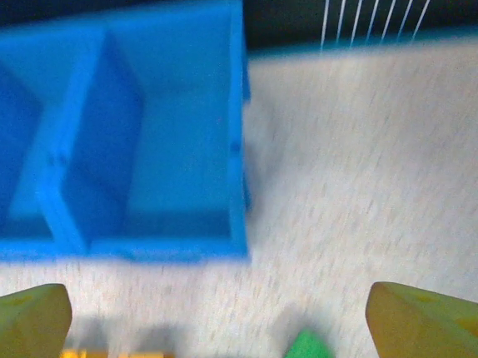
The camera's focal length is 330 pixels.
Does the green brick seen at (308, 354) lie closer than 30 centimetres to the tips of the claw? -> Yes.
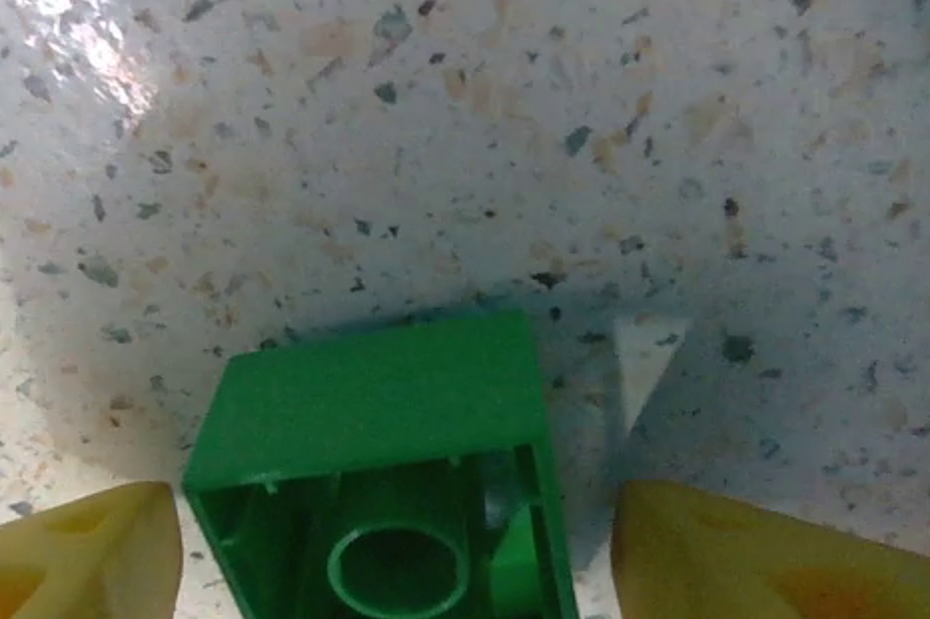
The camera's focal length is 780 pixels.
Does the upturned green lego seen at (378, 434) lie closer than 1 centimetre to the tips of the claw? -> No.
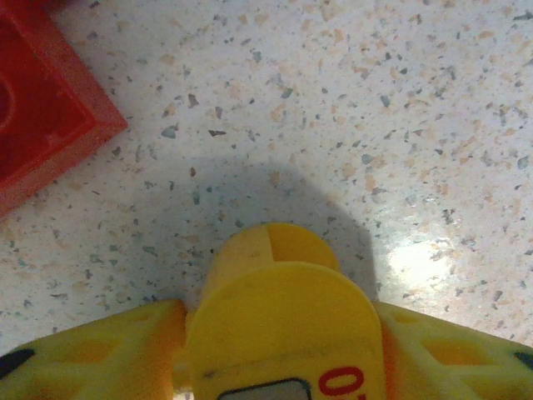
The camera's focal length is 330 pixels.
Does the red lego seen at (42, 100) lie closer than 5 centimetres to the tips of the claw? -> No.
